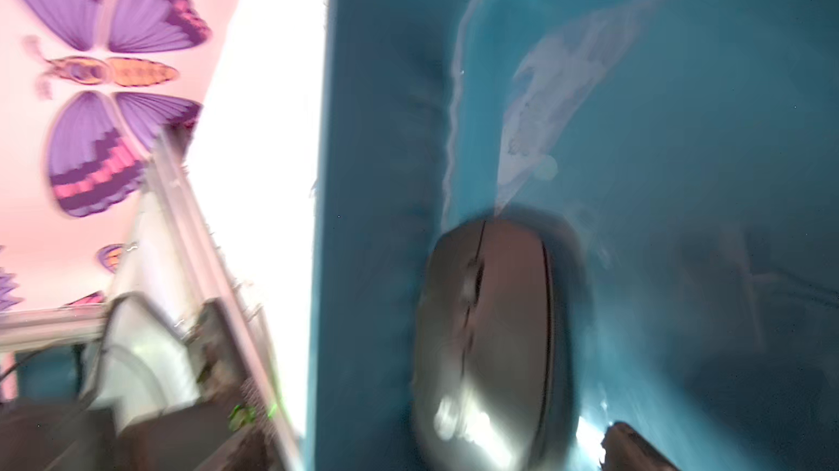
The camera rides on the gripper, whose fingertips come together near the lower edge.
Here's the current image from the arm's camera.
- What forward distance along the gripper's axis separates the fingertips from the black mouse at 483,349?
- ~3 cm
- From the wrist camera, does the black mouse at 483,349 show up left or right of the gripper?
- right
